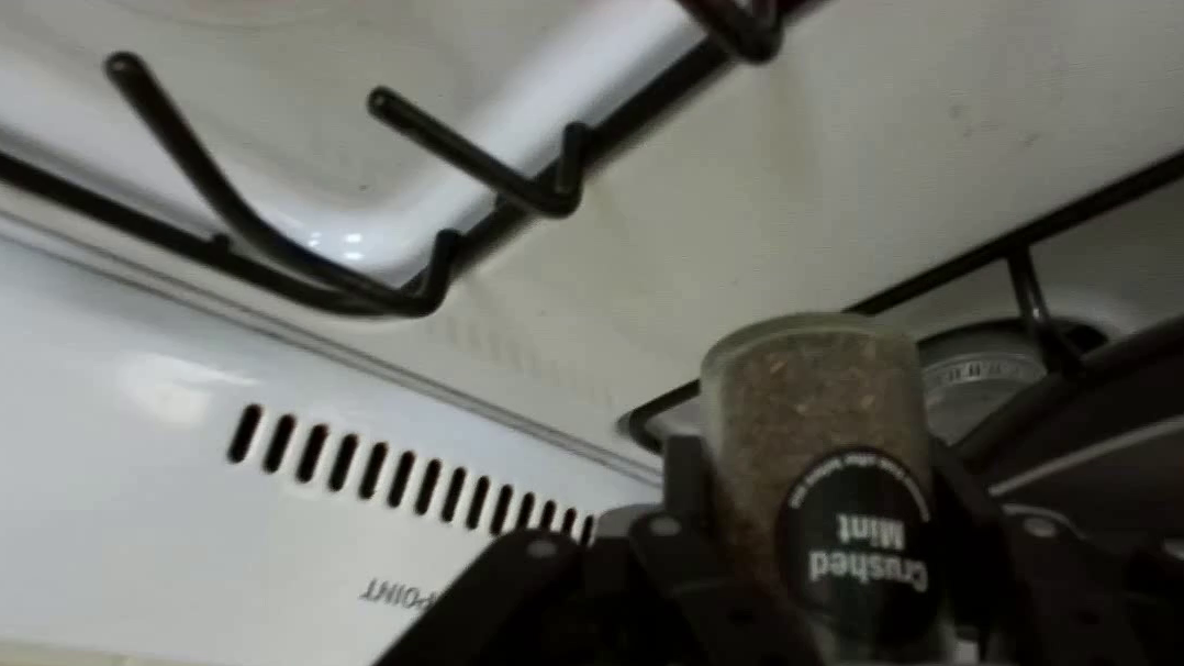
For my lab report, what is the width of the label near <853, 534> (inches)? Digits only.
1.0
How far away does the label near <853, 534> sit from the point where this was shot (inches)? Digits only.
5.2
